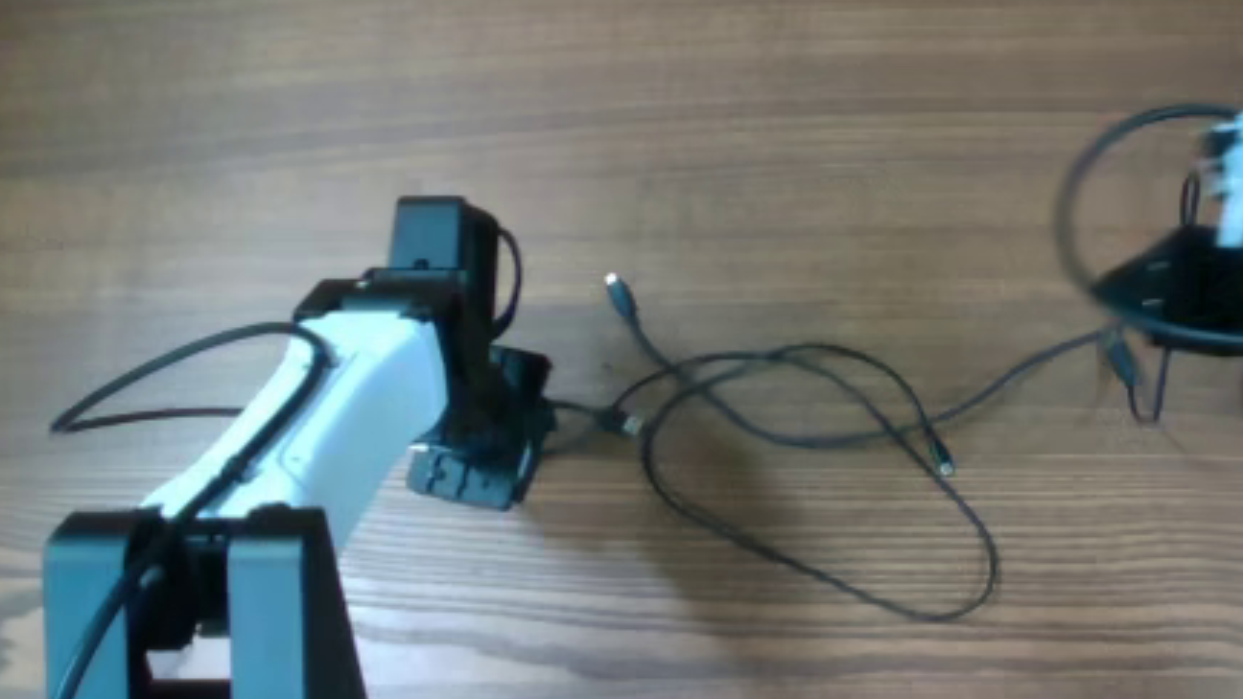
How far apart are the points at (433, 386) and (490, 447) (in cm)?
16.3
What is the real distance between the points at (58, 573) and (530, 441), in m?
0.38
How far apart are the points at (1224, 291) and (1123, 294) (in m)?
0.09
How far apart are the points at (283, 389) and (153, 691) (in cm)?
13.7
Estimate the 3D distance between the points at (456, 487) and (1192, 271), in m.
0.45
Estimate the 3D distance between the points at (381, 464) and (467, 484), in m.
0.23
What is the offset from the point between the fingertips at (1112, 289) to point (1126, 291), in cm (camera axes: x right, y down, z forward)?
0.6, 0.3, -1.3
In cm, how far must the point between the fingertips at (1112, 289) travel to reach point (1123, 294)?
1.9
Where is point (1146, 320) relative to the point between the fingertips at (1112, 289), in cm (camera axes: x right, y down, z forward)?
1.0, 2.1, -4.2
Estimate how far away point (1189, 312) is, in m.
0.69
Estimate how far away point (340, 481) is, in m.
0.53
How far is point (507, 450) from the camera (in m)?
0.80
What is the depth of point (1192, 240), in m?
0.69
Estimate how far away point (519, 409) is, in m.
0.80
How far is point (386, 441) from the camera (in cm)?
58.2
